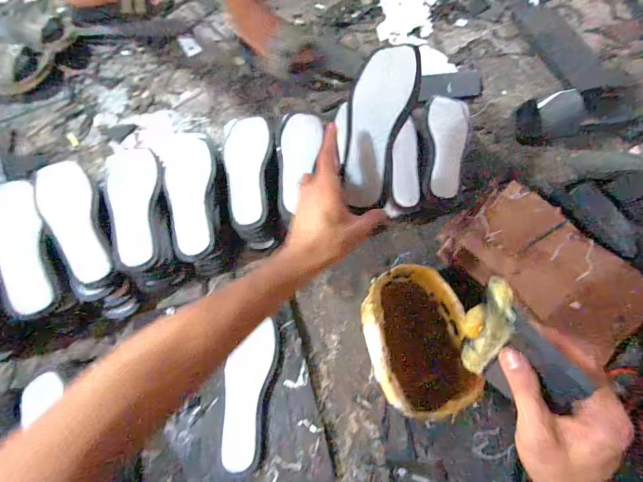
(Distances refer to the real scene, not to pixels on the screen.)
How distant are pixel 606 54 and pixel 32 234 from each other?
133.0 cm

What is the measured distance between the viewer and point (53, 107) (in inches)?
30.06

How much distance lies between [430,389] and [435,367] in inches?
1.40

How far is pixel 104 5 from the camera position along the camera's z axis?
0.828 meters

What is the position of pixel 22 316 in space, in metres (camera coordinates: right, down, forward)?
(-0.436, 0.111, 0.489)

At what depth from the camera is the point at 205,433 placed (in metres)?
0.511

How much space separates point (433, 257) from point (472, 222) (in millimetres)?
87

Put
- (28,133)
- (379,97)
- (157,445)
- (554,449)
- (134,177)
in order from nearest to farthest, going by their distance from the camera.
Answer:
(554,449) < (379,97) < (157,445) < (134,177) < (28,133)

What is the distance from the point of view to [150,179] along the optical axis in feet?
1.858

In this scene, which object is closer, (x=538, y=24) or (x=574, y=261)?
(x=574, y=261)

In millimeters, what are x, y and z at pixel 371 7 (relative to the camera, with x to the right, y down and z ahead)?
(140, -652, 935)

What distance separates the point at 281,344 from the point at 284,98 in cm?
56.4

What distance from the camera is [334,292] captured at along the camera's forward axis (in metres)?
0.618

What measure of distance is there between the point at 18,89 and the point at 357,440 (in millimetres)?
1013

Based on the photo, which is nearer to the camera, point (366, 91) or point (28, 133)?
point (366, 91)

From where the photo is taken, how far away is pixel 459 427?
1.677 feet

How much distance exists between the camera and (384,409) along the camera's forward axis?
0.536 meters

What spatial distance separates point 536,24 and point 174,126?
98.4 centimetres

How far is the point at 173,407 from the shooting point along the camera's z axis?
511mm

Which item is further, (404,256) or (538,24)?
(538,24)

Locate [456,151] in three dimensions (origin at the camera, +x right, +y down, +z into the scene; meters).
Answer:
(0.246, -0.164, 0.613)

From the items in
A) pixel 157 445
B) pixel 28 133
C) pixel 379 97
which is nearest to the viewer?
pixel 379 97

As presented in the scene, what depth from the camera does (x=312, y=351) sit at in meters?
0.566
